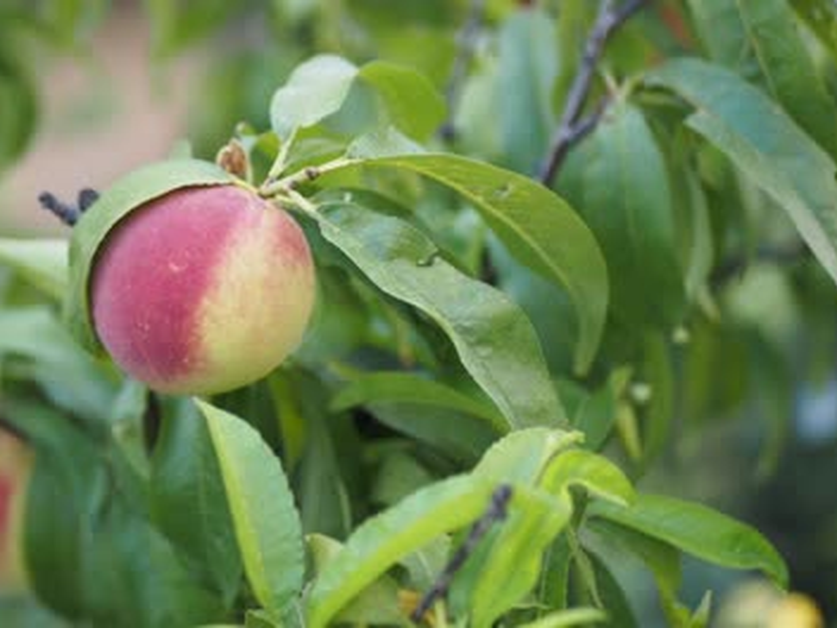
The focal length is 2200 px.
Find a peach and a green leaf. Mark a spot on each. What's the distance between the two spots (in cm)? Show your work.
Peach: at (203, 289), depth ~ 56.4 cm
Green leaf: at (521, 229), depth ~ 60.7 cm
Difference in the image plane ~ 8.8 cm
Depth difference = 60.7 - 56.4 = 4.3 cm
Straight-line distance = sqrt(difference in the image plane**2 + depth difference**2) = sqrt(8.8**2 + 4.3**2) = 9.8 cm
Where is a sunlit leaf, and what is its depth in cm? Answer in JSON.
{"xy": [452, 310], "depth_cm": 57.5}
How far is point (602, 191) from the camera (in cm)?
67.4
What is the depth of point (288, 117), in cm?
60.5
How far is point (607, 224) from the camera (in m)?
0.674
